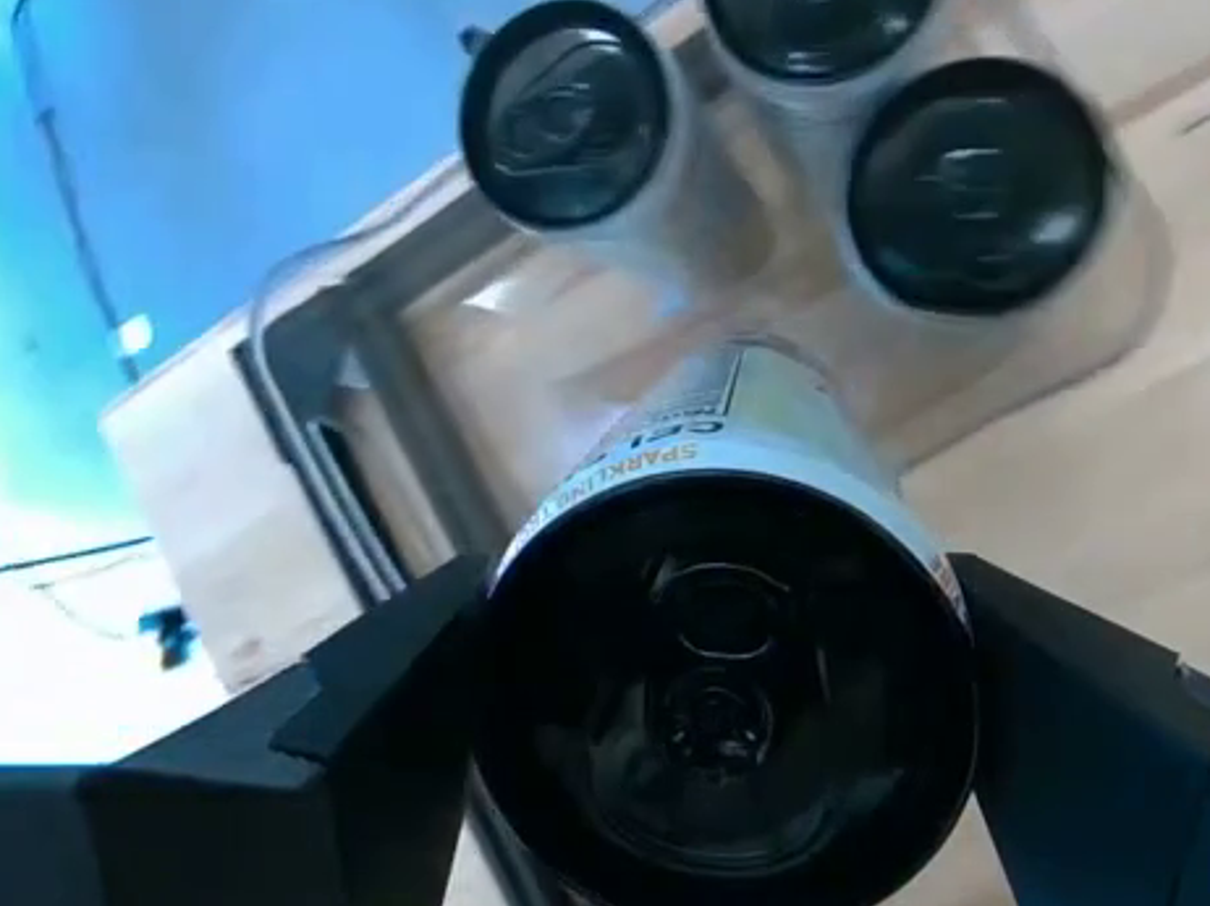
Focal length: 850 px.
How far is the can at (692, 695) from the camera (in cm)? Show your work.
Actual size ≈ 5.4 cm
Endpoints: (509, 824), (925, 532)
Size in pixels = √((925 - 509)² + (824 - 532)²) = 508 px
Depth = focal length × actual size / size in pixels = 850 × 5.4 / 508 = 9.0 cm
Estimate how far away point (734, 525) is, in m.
0.084
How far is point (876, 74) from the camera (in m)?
0.184
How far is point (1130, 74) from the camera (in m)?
0.311
